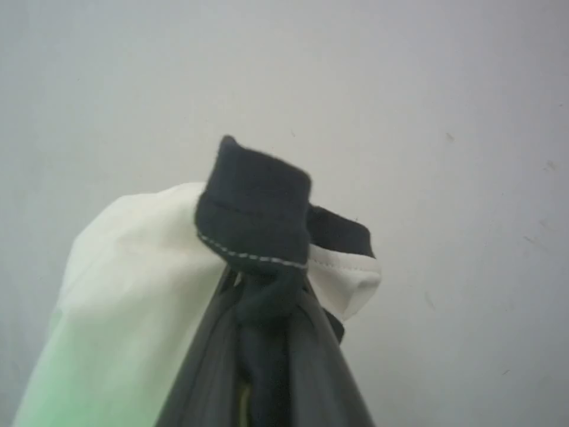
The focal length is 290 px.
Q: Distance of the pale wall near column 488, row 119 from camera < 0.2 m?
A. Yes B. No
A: B
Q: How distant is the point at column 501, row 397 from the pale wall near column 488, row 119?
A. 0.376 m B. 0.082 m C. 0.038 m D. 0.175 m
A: A
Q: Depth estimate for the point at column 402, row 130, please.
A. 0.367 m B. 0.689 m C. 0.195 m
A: A
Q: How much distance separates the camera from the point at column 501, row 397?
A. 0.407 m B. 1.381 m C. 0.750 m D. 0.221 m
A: A
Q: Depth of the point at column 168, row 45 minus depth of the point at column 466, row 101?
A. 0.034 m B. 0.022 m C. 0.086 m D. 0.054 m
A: D
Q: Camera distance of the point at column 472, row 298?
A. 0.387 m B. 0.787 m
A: A
